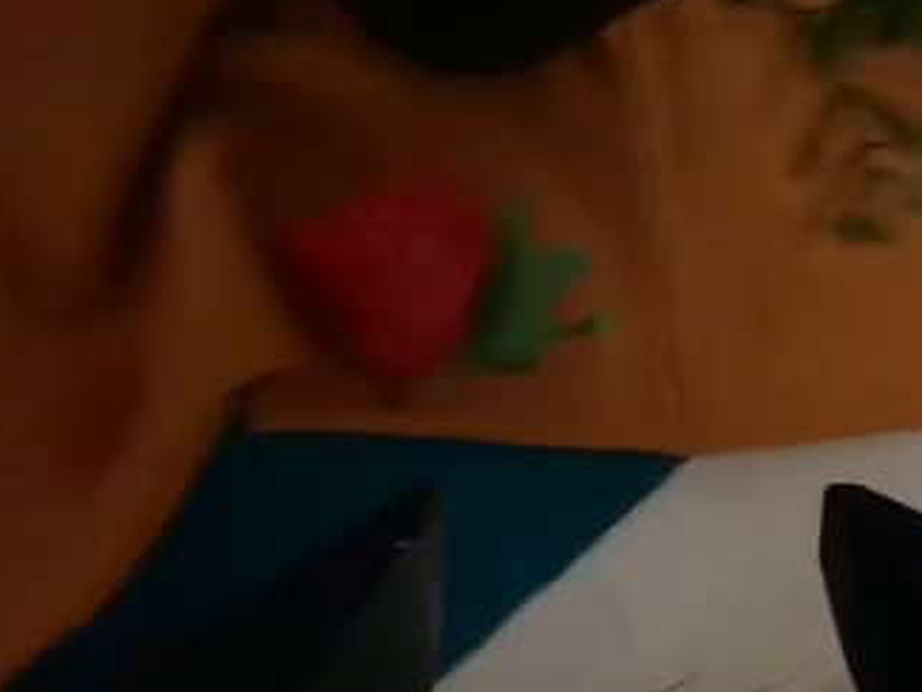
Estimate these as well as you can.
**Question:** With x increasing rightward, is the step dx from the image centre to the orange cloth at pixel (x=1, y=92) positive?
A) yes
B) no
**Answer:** B)

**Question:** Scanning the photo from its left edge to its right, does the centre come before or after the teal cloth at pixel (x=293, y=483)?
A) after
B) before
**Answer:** A)

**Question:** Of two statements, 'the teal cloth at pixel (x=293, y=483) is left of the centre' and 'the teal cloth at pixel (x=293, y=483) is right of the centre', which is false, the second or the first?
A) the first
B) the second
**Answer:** B)

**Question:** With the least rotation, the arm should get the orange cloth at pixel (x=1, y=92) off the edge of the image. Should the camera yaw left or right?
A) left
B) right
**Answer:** B)

